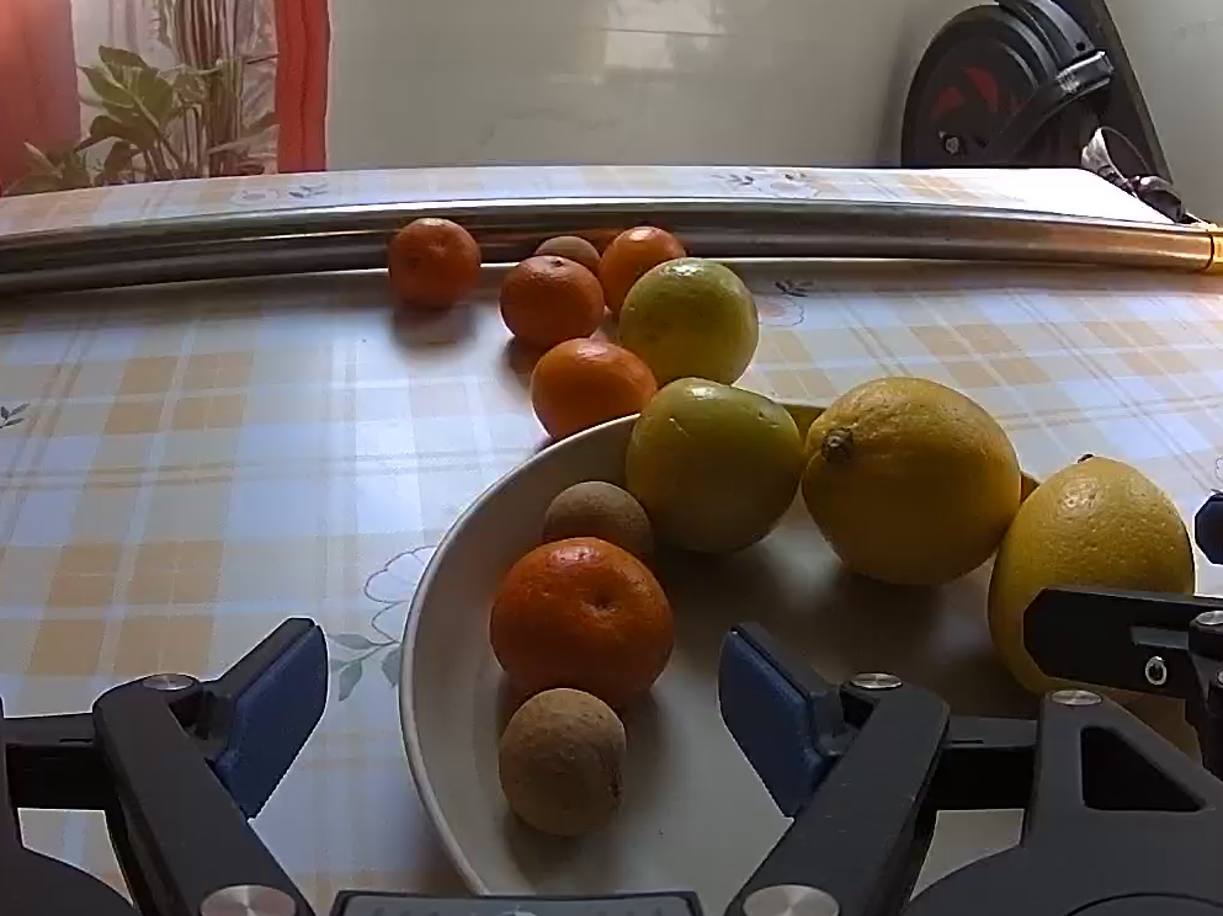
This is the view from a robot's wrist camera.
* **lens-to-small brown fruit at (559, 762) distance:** 16.3 cm
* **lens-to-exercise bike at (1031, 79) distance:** 109.7 cm
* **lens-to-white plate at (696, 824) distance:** 17.5 cm
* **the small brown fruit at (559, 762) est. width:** 2.3 cm
